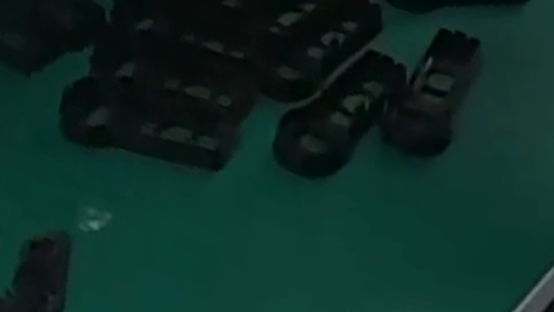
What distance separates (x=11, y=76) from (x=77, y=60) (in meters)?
0.022

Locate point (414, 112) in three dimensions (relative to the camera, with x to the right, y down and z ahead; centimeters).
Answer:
(4.5, -1.4, 32.2)

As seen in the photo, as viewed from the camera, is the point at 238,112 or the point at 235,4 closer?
the point at 238,112

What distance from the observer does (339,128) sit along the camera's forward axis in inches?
12.61

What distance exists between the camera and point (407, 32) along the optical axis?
0.350 m

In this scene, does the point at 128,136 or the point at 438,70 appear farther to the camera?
the point at 438,70

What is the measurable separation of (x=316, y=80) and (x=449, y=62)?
0.161ft

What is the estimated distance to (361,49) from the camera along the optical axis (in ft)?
1.111

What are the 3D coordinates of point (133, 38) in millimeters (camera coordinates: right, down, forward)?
(-48, -40, 338)

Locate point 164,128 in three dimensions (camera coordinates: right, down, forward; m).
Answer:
(-0.035, -0.009, 0.315)

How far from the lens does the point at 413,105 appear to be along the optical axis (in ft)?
1.068

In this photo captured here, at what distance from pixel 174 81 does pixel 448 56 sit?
9.6 cm

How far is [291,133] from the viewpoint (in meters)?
0.310

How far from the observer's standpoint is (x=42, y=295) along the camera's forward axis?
0.906ft

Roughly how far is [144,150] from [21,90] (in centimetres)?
4.9

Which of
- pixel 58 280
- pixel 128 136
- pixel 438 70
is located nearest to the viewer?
pixel 58 280

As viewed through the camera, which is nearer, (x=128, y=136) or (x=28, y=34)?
(x=128, y=136)

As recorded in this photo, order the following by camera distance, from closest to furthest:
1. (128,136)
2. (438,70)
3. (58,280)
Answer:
(58,280)
(128,136)
(438,70)

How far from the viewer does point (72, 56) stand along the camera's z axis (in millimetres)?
337

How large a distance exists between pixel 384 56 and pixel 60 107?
0.107 m

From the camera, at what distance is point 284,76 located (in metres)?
0.333

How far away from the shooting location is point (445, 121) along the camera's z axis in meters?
0.322
